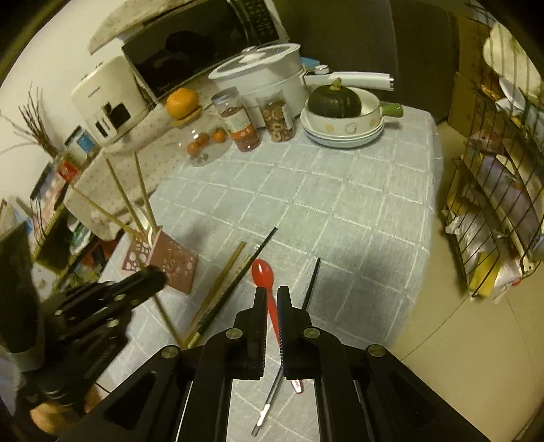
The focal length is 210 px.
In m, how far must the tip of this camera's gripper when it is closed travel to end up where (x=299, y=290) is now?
0.15

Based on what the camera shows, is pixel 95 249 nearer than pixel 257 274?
No

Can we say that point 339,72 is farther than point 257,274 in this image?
Yes

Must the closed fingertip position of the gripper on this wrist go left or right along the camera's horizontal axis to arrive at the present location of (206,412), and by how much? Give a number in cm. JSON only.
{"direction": "left", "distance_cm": 1.9}

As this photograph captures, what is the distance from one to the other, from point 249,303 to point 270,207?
16.1 centimetres

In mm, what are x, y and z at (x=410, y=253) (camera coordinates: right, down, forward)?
(187, 20, 240)

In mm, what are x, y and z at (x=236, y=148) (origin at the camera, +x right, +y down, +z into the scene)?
(-91, -221, 472)

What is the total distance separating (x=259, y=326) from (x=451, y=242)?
2.057ft

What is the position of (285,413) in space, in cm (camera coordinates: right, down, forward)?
(1.5, 21.5, 19.2)

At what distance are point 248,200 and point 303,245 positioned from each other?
0.14 m

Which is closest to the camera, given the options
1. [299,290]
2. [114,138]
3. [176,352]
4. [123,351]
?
[176,352]

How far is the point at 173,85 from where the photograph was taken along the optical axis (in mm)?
451

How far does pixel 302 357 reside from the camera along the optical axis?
0.07m

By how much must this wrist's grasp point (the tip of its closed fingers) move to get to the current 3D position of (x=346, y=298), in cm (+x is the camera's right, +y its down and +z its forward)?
(9.1, 3.7, 11.5)

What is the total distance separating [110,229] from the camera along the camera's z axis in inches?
27.77

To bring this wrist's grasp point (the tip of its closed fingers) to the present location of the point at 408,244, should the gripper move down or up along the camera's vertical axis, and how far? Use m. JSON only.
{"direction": "up", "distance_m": 0.029}

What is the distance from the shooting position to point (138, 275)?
0.15 meters

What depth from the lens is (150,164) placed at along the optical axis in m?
0.64

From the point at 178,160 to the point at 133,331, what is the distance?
583 mm

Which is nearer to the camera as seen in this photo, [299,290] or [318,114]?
[299,290]

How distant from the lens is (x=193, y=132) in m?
0.42

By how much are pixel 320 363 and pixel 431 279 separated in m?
0.54

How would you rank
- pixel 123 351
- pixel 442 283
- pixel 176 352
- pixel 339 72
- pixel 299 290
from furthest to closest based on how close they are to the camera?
pixel 442 283 > pixel 339 72 > pixel 123 351 > pixel 299 290 > pixel 176 352

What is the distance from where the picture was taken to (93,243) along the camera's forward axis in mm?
727

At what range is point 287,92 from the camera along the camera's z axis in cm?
37.7

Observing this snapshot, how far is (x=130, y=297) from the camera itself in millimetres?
130

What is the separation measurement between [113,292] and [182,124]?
410 mm
